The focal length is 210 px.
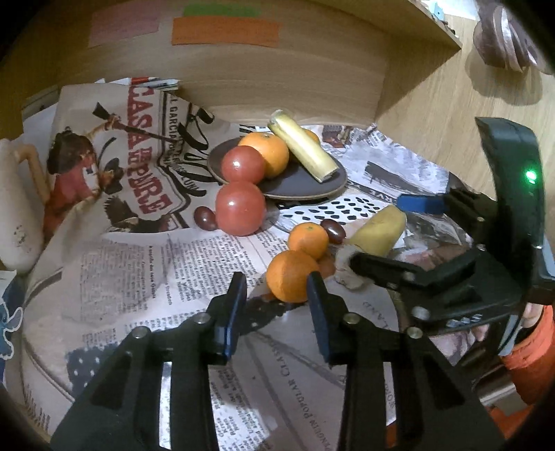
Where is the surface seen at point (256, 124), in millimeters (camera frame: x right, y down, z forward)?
(-46, -215, 425)

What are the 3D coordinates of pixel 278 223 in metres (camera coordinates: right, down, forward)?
(0.001, 0.000, 0.219)

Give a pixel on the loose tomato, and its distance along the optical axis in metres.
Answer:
(240, 208), 0.174 metres

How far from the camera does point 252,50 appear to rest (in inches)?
12.33

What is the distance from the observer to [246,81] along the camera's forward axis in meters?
0.356

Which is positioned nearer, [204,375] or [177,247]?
[204,375]

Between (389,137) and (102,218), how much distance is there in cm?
61.9

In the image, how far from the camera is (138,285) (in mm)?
126

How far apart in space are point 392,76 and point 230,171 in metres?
0.522

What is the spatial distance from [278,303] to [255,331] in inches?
1.10

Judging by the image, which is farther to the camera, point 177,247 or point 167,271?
point 177,247

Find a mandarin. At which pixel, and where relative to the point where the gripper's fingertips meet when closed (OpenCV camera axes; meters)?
[290, 276], offset (0.009, -0.001, 0.002)

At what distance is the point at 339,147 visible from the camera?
451mm

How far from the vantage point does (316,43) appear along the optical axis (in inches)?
13.11

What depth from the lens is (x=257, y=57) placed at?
32.7cm

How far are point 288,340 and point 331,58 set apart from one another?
0.526m

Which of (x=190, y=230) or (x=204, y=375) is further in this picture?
(x=190, y=230)

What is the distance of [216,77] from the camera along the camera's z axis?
32.8 cm

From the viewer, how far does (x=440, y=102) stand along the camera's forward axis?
0.308 meters
